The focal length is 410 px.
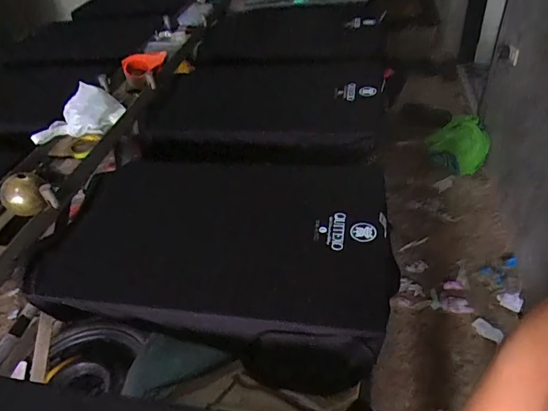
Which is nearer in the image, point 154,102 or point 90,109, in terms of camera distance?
point 90,109

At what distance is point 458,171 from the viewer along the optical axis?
7.183ft

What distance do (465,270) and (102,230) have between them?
4.911 ft

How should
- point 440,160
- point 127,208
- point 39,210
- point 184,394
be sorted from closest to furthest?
point 184,394 → point 39,210 → point 127,208 → point 440,160

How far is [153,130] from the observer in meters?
1.199

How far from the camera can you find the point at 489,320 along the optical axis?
5.189 feet

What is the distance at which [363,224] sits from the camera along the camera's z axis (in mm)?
760

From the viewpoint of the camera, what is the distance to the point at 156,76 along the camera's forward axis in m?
1.256

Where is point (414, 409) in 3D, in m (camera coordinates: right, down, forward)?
(0.460, 0.666, 1.331)

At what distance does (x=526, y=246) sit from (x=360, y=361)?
1.283 metres

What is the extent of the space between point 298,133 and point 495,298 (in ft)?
3.798

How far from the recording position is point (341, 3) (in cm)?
189.0

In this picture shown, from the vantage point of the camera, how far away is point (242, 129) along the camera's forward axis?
1.135m

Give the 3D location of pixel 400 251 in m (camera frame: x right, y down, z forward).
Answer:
(0.590, 0.212, 1.900)

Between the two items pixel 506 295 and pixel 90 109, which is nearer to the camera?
pixel 90 109

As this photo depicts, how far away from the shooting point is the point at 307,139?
1067mm

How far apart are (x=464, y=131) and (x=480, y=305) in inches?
38.00

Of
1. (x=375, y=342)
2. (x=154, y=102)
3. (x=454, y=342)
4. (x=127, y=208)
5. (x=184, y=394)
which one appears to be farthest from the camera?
(x=454, y=342)

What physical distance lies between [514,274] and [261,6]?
64.04 inches

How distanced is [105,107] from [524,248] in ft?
5.134

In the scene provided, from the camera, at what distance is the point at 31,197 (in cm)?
89.5

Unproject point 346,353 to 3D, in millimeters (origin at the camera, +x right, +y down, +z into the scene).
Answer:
(111, 224, 618)

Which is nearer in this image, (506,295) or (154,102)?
(154,102)
